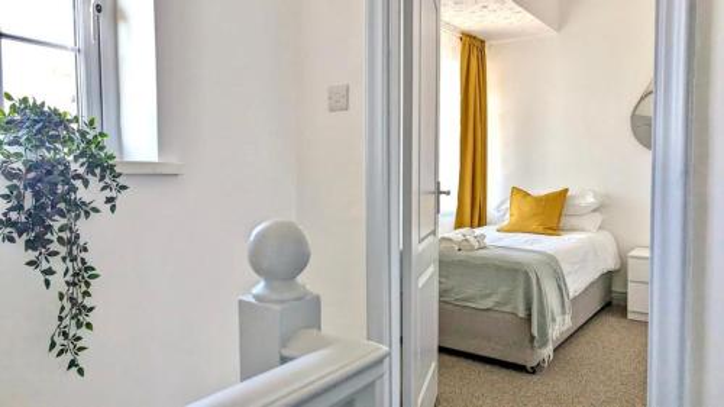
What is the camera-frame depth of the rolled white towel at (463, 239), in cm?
303.9
